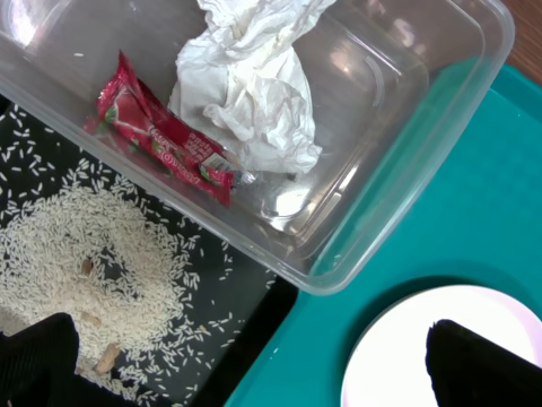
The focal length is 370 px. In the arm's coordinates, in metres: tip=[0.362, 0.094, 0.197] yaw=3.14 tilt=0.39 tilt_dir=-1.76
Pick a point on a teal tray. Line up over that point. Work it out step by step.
Teal tray: pixel (505, 230)
Where the gripper would land: (237, 253)
Offset right in the picture ≈ 0.229 m
Offset up in the picture ≈ -0.002 m
Picture right, in the arm's axes = (cos(yaw), sin(yaw)) = (cos(3.14), sin(3.14)) = (-1.000, 0.002)
Picture up, in the arm's axes = (-sin(yaw), cos(yaw)) = (-0.002, -1.000)
Move = offset right × picture right + offset up × picture up = 0.229 × (-1.000, 0.002) + (-0.002) × (-0.002, -1.000) = (-0.229, 0.002) m
New position = tip + move = (0.362, 0.094) + (-0.229, 0.002) = (0.133, 0.096) m
Length of the move = √((-0.229)² + 0.002²) = 0.229 m
Lined up to begin with (within 0.02 m)? 0.229 ≥ 0.02, so no
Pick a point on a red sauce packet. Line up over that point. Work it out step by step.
Red sauce packet: pixel (131, 109)
Where the gripper would land: (237, 253)
Offset right in the picture ≈ -0.071 m
Offset up in the picture ≈ 0.088 m
Picture right, in the arm's axes = (cos(yaw), sin(yaw)) = (cos(3.14), sin(3.14)) = (-1.000, 0.002)
Picture up, in the arm's axes = (-sin(yaw), cos(yaw)) = (-0.002, -1.000)
Move = offset right × picture right + offset up × picture up = -0.071 × (-1.000, 0.002) + 0.088 × (-0.002, -1.000) = (0.071, -0.088) m
New position = tip + move = (0.362, 0.094) + (0.071, -0.088) = (0.433, 0.006) m
Length of the move = √(0.071² + (-0.088)²) = 0.113 m
Lined up to begin with (within 0.02 m)? 0.113 ≥ 0.02, so no
